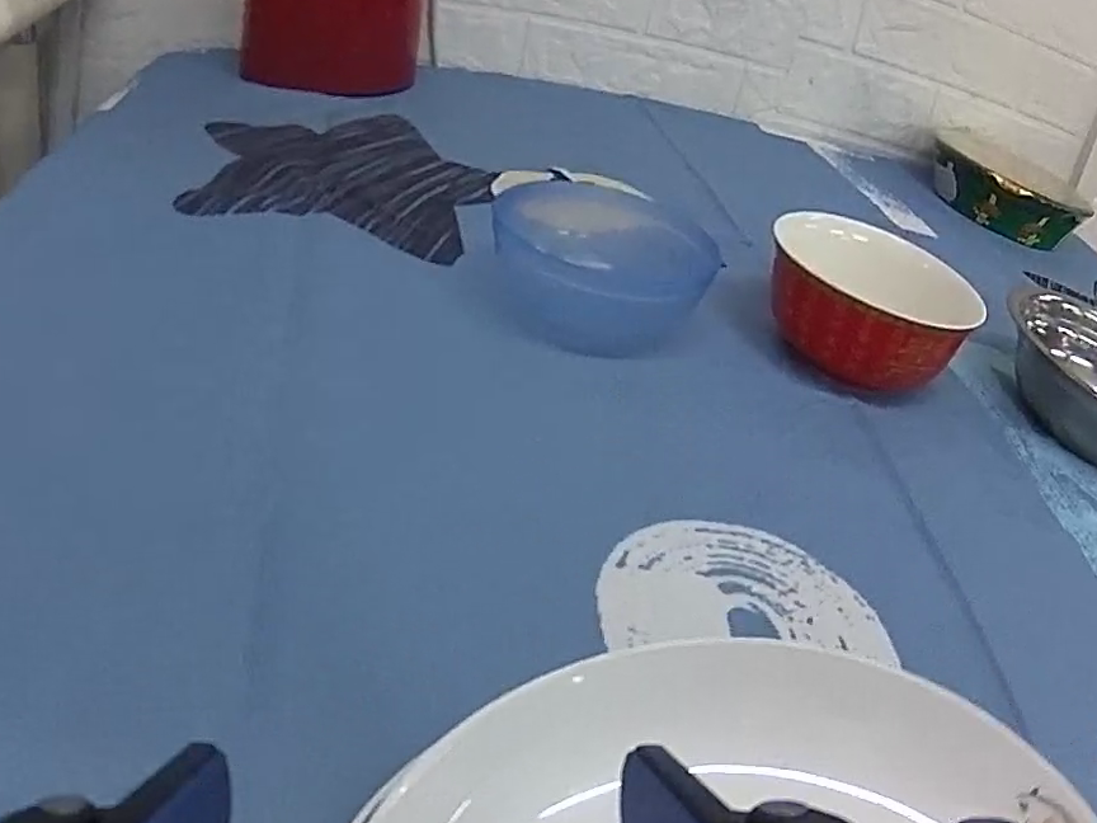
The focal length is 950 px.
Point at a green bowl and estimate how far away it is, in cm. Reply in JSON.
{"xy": [1008, 196], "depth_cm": 64.5}
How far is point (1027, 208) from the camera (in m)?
0.644
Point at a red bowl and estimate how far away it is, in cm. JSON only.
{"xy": [875, 310], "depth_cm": 35.8}
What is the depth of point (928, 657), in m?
0.285
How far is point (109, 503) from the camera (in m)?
0.282
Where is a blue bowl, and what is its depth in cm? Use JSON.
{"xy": [593, 236], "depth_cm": 42.4}
